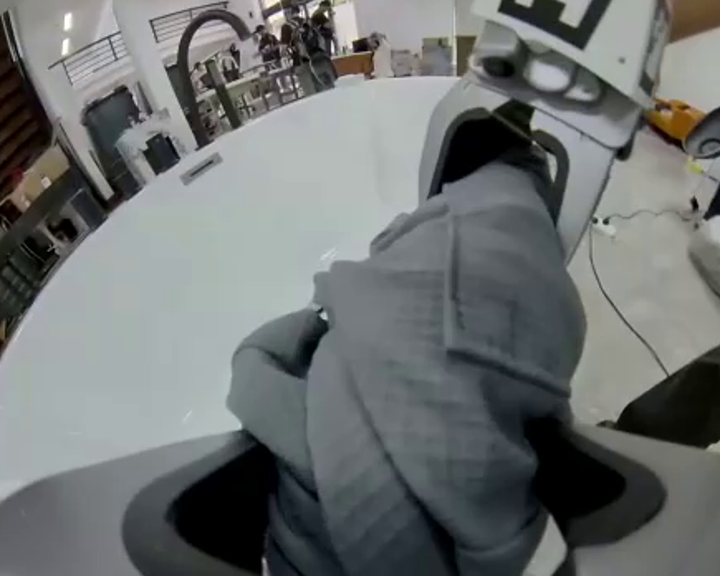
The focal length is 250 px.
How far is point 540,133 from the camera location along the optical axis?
0.323 ft

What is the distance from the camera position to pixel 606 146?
3.04 inches

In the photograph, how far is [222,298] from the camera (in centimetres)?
60.7

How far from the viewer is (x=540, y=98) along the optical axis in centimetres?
9.4

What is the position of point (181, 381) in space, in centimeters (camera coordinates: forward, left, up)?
(54.8, 45.0, -21.8)

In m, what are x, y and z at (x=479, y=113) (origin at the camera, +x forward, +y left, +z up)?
(0.123, -0.066, 0.107)

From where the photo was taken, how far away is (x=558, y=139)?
0.092 m

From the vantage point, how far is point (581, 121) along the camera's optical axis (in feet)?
0.271

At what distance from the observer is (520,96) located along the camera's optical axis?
10.1 centimetres

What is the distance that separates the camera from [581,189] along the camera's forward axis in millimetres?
92

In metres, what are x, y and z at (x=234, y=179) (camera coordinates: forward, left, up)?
(0.571, 0.307, 0.260)

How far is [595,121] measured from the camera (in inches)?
3.06
